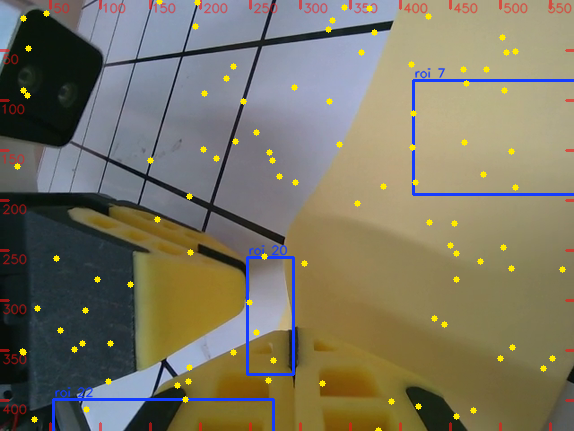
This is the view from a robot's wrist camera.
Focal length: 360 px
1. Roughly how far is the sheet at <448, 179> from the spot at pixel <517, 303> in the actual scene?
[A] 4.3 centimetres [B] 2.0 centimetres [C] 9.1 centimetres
A
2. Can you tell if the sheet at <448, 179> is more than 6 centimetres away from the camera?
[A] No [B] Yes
B
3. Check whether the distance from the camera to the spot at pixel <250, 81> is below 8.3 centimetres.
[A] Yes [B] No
B
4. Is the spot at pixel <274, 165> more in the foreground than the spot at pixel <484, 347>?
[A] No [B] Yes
A
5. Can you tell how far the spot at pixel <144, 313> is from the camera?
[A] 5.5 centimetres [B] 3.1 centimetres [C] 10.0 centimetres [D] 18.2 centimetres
C
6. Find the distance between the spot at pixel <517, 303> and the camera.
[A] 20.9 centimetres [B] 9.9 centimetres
B
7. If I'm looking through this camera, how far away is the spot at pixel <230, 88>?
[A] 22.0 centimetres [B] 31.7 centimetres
A
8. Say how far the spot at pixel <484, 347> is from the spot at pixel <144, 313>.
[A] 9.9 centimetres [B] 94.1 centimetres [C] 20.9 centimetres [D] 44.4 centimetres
A
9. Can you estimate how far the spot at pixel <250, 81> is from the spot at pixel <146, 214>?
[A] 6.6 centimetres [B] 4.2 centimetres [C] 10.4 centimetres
C
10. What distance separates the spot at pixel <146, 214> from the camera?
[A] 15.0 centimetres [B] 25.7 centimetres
A
